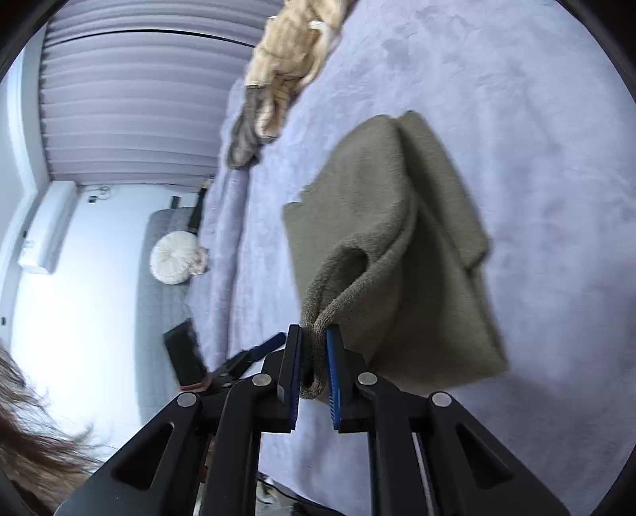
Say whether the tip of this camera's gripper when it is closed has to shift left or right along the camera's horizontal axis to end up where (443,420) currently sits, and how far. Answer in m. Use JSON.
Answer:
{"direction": "right", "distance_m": 0.038}

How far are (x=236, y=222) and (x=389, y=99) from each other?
626 millimetres

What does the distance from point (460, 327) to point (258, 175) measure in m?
0.63

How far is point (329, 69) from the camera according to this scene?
30.5 centimetres

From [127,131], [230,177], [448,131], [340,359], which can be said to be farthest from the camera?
[127,131]

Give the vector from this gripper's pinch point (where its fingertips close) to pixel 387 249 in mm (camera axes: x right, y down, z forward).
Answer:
(46, -49, 15)

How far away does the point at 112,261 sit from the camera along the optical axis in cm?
149.9

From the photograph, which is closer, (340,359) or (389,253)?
(340,359)

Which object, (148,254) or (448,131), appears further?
(148,254)

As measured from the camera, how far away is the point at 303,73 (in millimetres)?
393

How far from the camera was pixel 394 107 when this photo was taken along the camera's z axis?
211 mm

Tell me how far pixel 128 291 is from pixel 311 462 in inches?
72.68

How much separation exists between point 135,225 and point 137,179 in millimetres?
528

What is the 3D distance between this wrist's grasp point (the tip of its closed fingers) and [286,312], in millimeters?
306

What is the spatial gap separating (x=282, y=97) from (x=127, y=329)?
1.78 metres

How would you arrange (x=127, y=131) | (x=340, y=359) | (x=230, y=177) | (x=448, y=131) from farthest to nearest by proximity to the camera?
1. (x=127, y=131)
2. (x=230, y=177)
3. (x=448, y=131)
4. (x=340, y=359)

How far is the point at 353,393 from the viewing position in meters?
0.07

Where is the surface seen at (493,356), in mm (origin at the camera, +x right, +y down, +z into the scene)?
(120, 57, 120)

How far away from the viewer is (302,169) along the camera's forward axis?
377 mm

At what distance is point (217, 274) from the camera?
0.76m

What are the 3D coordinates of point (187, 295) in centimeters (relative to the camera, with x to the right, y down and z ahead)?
(-79.6, 16.6, 141.1)

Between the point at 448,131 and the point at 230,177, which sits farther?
the point at 230,177

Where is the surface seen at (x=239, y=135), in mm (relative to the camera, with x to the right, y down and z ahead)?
(-209, -388, 606)

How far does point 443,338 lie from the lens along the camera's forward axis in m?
0.16

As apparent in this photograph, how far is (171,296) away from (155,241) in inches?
19.00

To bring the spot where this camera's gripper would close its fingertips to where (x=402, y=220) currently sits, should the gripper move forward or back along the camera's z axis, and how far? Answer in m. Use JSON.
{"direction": "forward", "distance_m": 0.024}

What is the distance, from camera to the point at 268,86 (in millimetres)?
392
